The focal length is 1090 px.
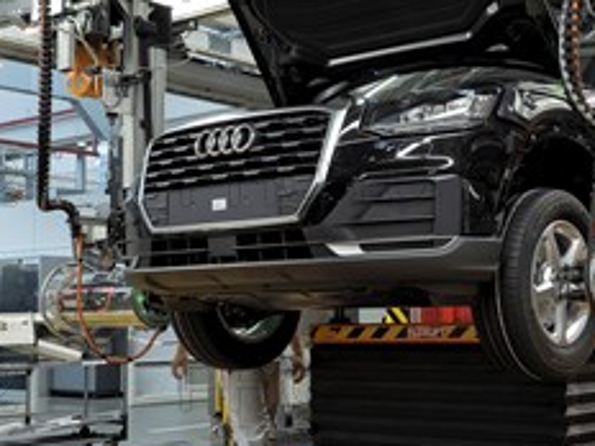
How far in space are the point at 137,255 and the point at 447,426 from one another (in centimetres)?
156

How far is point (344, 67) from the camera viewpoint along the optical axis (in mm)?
4269

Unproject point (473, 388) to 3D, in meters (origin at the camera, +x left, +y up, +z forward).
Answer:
(-0.72, -0.67, 4.41)

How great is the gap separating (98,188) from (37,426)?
11.1 meters

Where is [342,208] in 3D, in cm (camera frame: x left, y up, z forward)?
(-13, 4, 323)

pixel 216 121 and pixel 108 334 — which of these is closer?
pixel 216 121

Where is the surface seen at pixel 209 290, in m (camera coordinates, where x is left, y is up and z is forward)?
(0.28, -0.22, 3.63)

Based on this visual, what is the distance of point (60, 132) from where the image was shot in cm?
1895

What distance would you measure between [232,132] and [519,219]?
3.26 ft

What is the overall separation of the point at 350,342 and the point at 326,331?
0.48ft

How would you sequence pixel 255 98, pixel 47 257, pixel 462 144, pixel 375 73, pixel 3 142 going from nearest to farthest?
pixel 462 144 < pixel 375 73 < pixel 255 98 < pixel 47 257 < pixel 3 142

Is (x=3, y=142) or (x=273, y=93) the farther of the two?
(x=3, y=142)

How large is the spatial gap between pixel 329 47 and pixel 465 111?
3.87ft

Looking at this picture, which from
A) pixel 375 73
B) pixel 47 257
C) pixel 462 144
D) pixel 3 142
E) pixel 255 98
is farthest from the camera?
pixel 3 142

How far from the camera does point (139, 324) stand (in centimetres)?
575

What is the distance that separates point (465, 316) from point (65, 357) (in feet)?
16.6

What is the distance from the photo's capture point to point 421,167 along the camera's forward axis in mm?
3137

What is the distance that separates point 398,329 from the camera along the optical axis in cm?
467

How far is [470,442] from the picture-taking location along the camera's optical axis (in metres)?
4.43

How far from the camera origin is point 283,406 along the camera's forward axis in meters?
9.53

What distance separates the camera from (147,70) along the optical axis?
19.3 feet

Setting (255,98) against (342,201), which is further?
(255,98)

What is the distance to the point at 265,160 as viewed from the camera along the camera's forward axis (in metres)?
3.43
